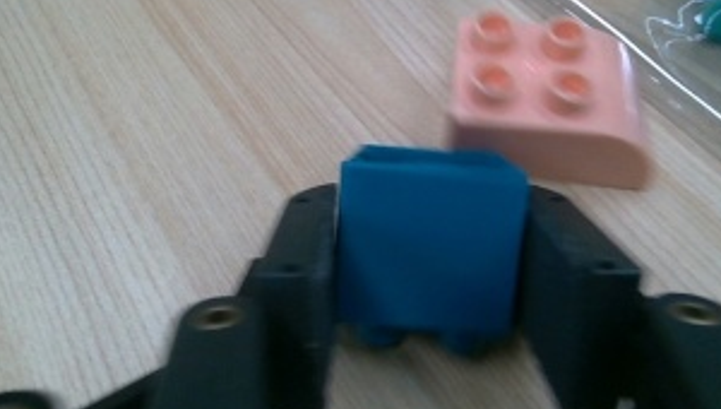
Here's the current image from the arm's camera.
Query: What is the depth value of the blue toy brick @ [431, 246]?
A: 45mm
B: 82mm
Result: B
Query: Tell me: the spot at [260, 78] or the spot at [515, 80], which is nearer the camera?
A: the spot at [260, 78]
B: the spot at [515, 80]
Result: B
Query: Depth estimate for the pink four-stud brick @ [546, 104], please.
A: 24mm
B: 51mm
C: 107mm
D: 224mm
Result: C
